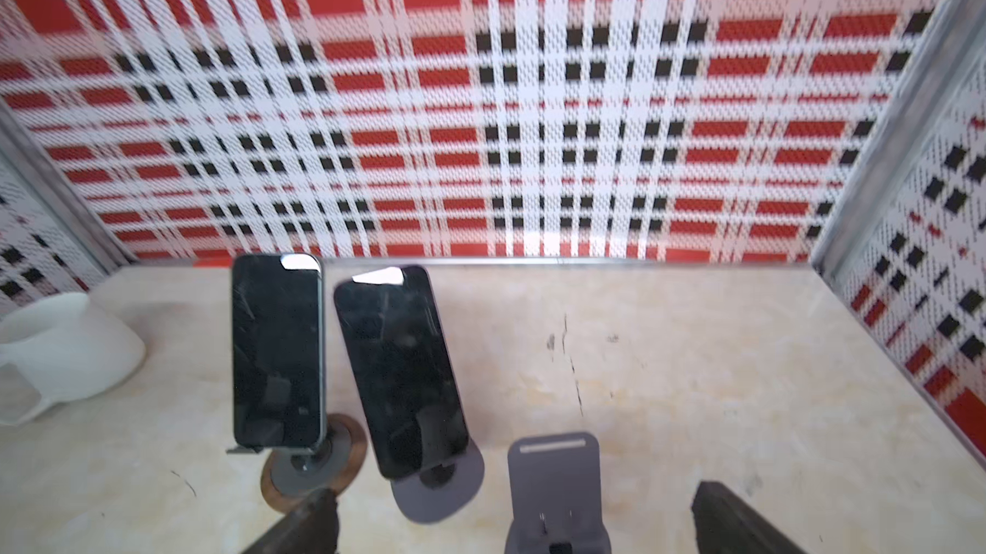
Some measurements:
Q: Estimate how far the empty stand seen at (552, 469) sits to the left or right of the gripper tips.
A) right: 23mm
B) left: 23mm
A: A
Q: What is the forward (approach-axis) distance from the jaw tips to the empty stand seen at (552, 469)?
A) 104mm
B) 191mm
A: A
